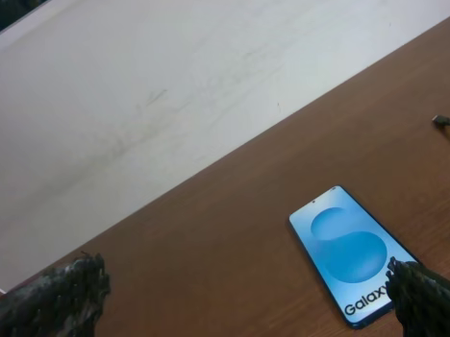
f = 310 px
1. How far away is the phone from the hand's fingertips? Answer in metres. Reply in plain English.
I'd put it at 0.224m.
